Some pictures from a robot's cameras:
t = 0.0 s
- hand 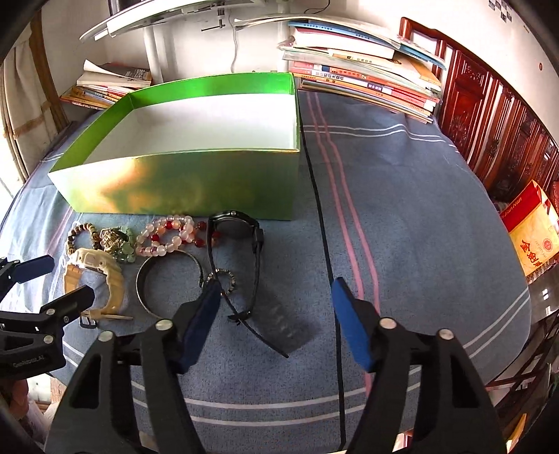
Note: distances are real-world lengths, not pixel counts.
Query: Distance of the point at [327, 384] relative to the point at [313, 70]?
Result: ~465mm.
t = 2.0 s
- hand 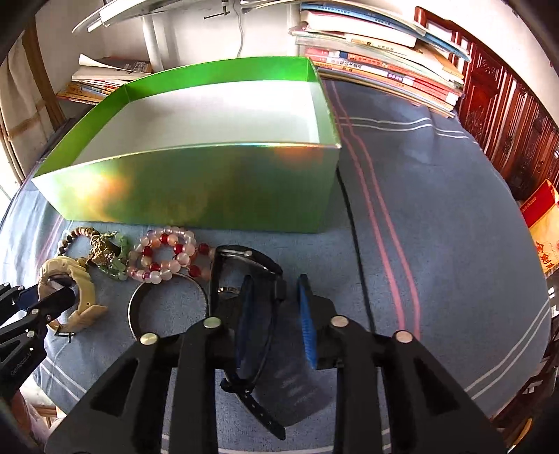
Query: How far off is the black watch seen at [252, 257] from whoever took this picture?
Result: ~129mm.
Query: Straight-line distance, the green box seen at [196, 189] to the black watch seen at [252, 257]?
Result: ~52mm.
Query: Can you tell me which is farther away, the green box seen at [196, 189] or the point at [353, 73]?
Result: The point at [353, 73].
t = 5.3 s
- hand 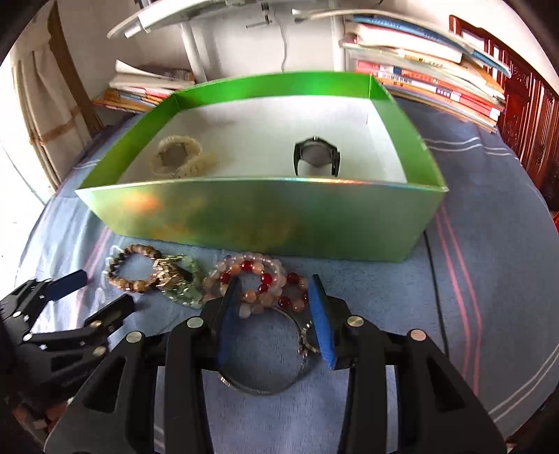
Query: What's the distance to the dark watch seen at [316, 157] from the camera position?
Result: ~190mm.
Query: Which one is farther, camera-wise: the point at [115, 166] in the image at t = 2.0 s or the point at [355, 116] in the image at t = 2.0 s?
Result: The point at [355, 116] in the image at t = 2.0 s.
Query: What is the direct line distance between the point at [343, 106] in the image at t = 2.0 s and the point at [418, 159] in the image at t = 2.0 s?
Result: ~124mm.
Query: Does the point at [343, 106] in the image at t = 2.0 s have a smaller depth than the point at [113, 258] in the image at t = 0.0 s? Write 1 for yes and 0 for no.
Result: 0
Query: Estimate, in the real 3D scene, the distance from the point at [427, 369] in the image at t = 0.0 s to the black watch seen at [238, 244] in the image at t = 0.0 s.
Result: ~154mm.
